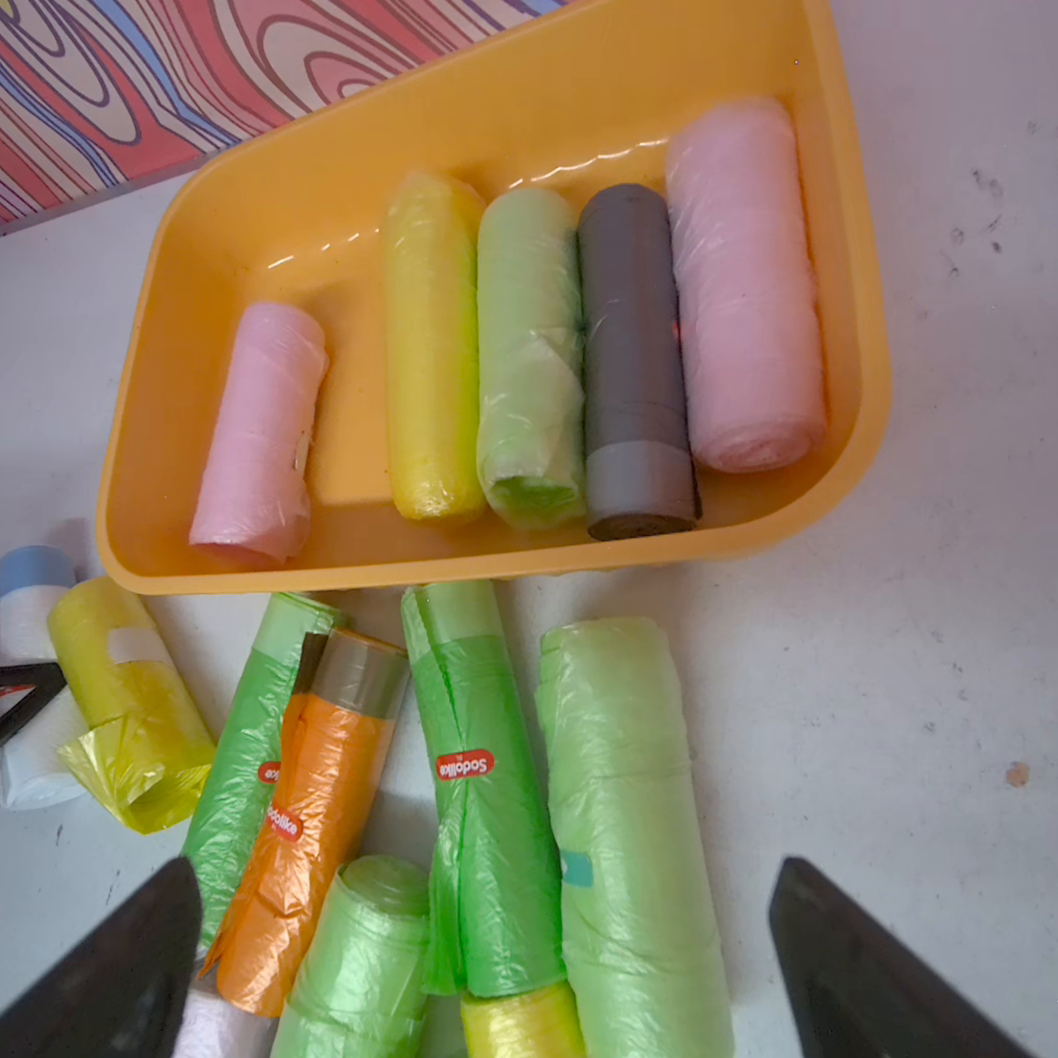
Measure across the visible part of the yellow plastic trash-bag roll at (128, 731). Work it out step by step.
Actual span: about 14.0 cm
Edge pixels: (62, 599), (174, 824)
Span in pixels = sqrt((174 - 62)^2 + (824 - 599)^2) = 251 px
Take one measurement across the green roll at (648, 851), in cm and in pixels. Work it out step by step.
Actual span: about 4.9 cm
Edge pixels: (562, 865), (701, 843)
Span in pixels = sqrt((701 - 562)^2 + (865 - 843)^2) = 141 px
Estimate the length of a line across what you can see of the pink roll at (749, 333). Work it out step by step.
Actual span: about 14.8 cm
Edge pixels: (729, 104), (762, 470)
Span in pixels = sqrt((762 - 729)^2 + (470 - 104)^2) = 367 px
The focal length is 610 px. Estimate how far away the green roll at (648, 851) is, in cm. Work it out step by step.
Distance = focal length * actual span / span in pixels = 610 * 4.9 / 141 = 21.2 cm
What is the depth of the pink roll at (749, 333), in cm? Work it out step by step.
Distance = focal length * actual span / span in pixels = 610 * 14.8 / 367 = 24.6 cm
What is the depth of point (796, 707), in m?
0.239
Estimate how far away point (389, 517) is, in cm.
33.4
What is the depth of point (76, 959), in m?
0.072
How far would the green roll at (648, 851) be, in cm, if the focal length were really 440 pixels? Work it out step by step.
Distance = focal length * actual span / span in pixels = 440 * 4.9 / 141 = 15.3 cm
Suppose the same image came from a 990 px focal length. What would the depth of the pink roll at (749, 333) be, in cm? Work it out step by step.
Distance = focal length * actual span / span in pixels = 990 * 14.8 / 367 = 39.9 cm
